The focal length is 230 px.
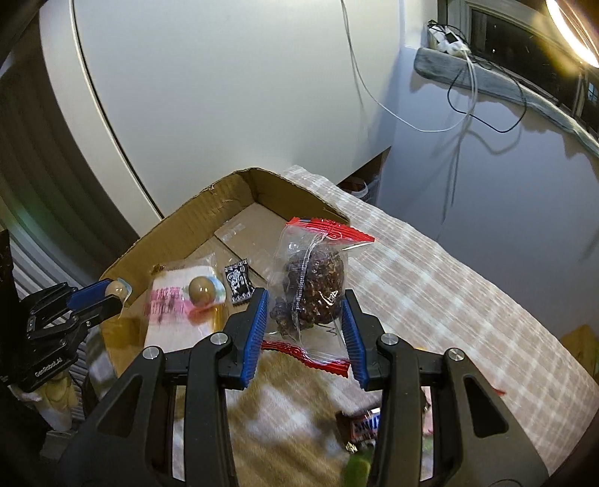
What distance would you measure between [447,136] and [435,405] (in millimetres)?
624

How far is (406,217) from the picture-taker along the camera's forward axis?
30.15 inches

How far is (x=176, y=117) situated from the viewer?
211mm

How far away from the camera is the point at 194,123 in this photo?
9.12 inches

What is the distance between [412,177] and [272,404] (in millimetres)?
696

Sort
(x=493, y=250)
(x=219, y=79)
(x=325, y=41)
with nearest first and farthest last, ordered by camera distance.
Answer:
1. (x=219, y=79)
2. (x=325, y=41)
3. (x=493, y=250)

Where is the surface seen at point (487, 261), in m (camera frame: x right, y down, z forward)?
(0.591, 0.079, 0.551)

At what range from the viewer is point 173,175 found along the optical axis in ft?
0.82

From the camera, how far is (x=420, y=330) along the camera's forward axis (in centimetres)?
19.1

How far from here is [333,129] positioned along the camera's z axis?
1.379 ft

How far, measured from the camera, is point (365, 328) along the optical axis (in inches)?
3.27

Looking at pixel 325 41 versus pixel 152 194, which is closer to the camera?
pixel 152 194

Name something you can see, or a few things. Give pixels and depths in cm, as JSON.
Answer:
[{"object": "small black sachet", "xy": [239, 281], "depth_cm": 23.4}, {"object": "checked tablecloth", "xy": [430, 284], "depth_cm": 21.9}, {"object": "pale pink-printed packet", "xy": [170, 304], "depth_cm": 19.3}]

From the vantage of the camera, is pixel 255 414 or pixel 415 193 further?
pixel 415 193

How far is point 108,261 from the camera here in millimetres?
338

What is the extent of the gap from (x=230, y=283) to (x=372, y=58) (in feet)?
1.64

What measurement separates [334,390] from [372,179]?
683mm

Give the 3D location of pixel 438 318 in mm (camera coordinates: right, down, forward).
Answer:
(141, 84, 194)
